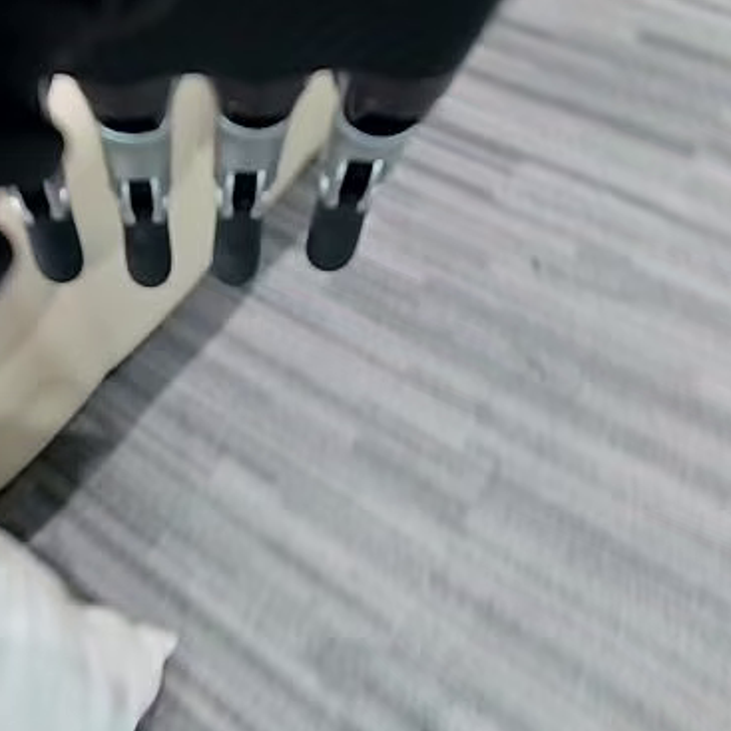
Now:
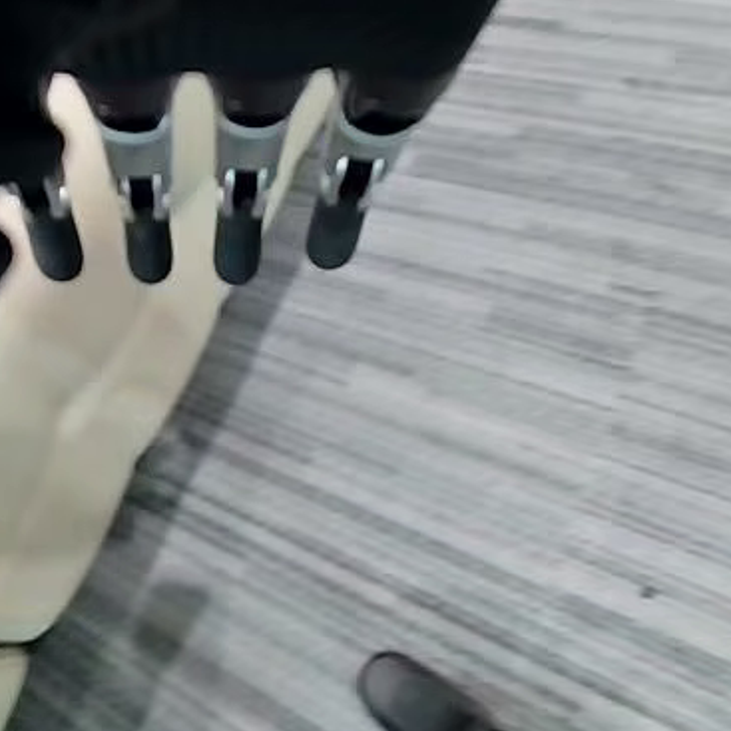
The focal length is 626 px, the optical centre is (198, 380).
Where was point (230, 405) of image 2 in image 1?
[95, 468]
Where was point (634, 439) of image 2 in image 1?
[450, 591]
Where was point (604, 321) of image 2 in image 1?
[453, 474]
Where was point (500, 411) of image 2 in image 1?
[342, 535]
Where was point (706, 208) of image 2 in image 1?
[565, 393]
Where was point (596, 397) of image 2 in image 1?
[428, 543]
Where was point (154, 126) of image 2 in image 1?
on the gripper
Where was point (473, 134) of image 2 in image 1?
[386, 271]
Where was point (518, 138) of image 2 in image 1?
[424, 286]
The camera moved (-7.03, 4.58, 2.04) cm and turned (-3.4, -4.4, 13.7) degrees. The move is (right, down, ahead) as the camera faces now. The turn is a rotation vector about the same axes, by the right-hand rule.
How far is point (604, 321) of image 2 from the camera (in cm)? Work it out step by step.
Same point in image 1: (453, 474)
Lens distortion: small
Without the rotation = (453, 474) rotated by (3.4, 4.4, -13.7) degrees = (521, 369)
Disparity in x = 521 - 604 = -83 px
Pixels from centre = 521 - 198 = 323 px
Depth = (focal length × move right - pixels from centre × move ahead) / disparity = (626 × (-7.03) - 323 × 2.04) / (-83) = (-4400.78 - 658.92) / (-83) = -5059.7 / (-83) = 61.0 cm
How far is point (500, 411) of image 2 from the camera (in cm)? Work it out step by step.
Same point in image 1: (342, 535)
Lens distortion: small
Without the rotation = (342, 535) rotated by (3.4, 4.4, -13.7) degrees = (420, 455)
Disparity in x = 420 - 500 = -80 px
Pixels from centre = 420 - 198 = 222 px
Depth = (focal length × move right - pixels from centre × move ahead) / disparity = (626 × (-7.03) - 222 × 2.04) / (-80) = (-4400.78 - 452.88) / (-80) = -4853.66 / (-80) = 60.7 cm
